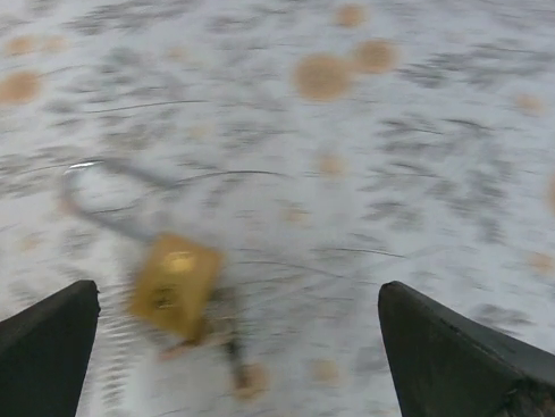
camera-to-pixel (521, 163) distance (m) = 0.33
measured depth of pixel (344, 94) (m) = 0.35
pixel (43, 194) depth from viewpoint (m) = 0.33
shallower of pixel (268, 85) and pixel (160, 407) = pixel (160, 407)
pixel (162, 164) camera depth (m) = 0.33
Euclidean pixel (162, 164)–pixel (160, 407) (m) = 0.16
